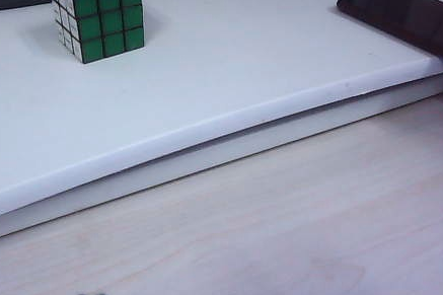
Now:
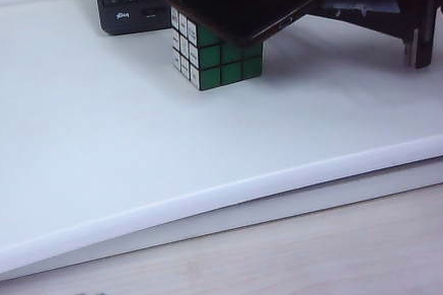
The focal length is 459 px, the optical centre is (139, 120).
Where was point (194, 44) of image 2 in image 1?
[72, 15]
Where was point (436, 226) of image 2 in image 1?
[304, 175]
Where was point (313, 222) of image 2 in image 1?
[197, 182]
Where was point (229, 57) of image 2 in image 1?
[110, 28]
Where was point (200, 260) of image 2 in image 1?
[89, 230]
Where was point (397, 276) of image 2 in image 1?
[270, 223]
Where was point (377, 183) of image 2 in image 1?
[251, 140]
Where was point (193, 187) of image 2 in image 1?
[75, 157]
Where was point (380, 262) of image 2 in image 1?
[256, 212]
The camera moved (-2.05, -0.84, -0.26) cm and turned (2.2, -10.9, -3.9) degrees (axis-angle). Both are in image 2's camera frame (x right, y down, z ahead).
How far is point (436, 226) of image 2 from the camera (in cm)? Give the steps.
Same point in image 1: (304, 175)
Lens distortion: small
Without the rotation = (304, 175) rotated by (-2.2, 10.9, 3.9) degrees = (407, 214)
Parallax in x = 407 - 436 = -29 px
Pixels from centre = 407 - 139 = 268 px
Depth = (focal length × move right - pixels from centre × move ahead) / parallax = (459 × (-2.05) - 268 × (-0.26)) / (-29) = (-940.95 - (-69.68)) / (-29) = -871.27 / (-29) = 30.0 cm
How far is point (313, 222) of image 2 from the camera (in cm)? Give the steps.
Same point in image 1: (197, 182)
Lens distortion: small
Without the rotation = (197, 182) rotated by (-2.2, 10.9, 3.9) degrees = (284, 210)
Parallax in x = 284 - 313 = -29 px
Pixels from centre = 284 - 139 = 145 px
Depth = (focal length × move right - pixels from centre × move ahead) / parallax = (459 × (-2.05) - 145 × (-0.26)) / (-29) = (-940.95 - (-37.7)) / (-29) = -903.25 / (-29) = 31.1 cm
